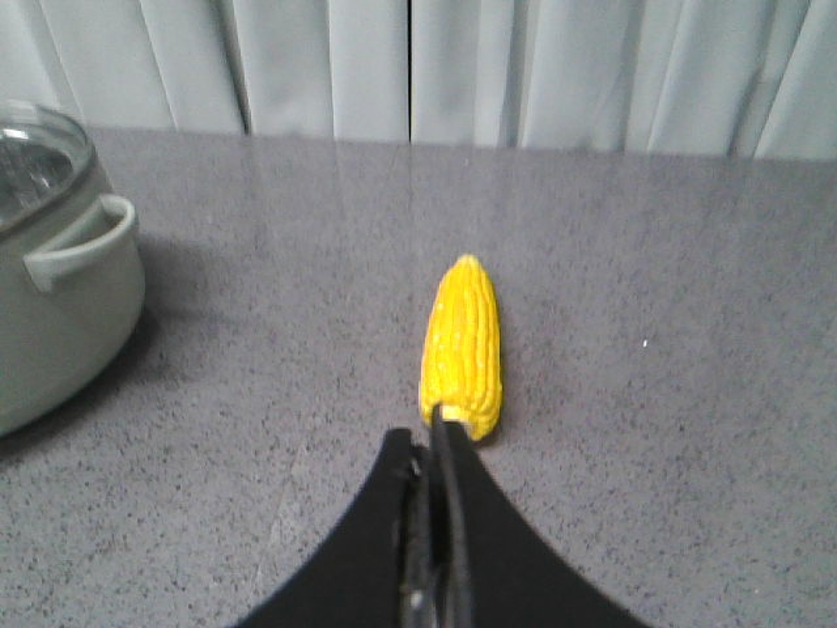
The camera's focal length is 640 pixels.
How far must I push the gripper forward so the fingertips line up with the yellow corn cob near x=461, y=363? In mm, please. Roughly 255 mm
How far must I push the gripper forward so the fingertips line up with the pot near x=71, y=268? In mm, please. Roughly 238 mm
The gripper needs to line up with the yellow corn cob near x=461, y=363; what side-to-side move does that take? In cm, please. Right by 2 cm
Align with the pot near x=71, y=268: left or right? Left
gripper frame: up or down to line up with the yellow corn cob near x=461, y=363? Down
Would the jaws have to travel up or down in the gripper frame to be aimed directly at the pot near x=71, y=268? Down
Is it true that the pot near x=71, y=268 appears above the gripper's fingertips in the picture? Yes
